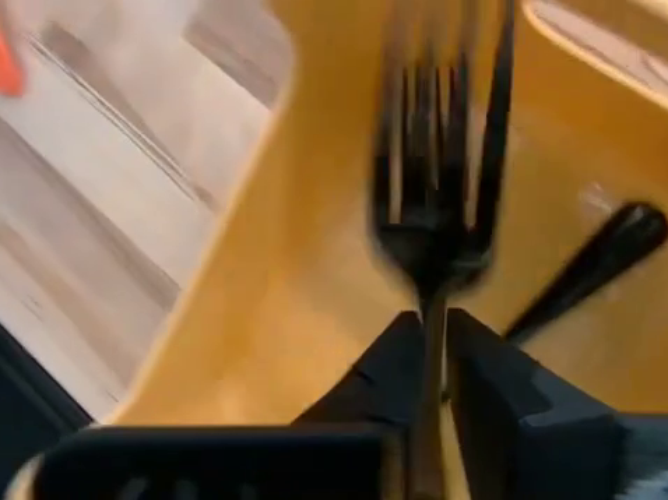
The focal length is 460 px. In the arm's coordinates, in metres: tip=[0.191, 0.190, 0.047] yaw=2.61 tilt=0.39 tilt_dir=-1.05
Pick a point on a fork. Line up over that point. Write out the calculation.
Fork: pixel (438, 246)
Where the gripper would land: (465, 286)
Error right in the picture ≈ -0.007 m
Error up in the picture ≈ 0.014 m
Picture right, in the arm's axes = (cos(yaw), sin(yaw)) = (cos(2.61), sin(2.61)) = (-0.862, 0.507)
Picture up, in the arm's axes = (-sin(yaw), cos(yaw)) = (-0.507, -0.862)
Move = error right × picture right + error up × picture up = -0.007 × (-0.862, 0.507) + 0.014 × (-0.507, -0.862) = (-0.001, -0.016) m
Goal = tip + move = (0.191, 0.190) + (-0.001, -0.016) = (0.190, 0.174) m
Distance to move = √((-0.001)² + (-0.016)²) = 0.016 m
Already lined up (within 0.02 m)? 0.016 < 0.02, so yes
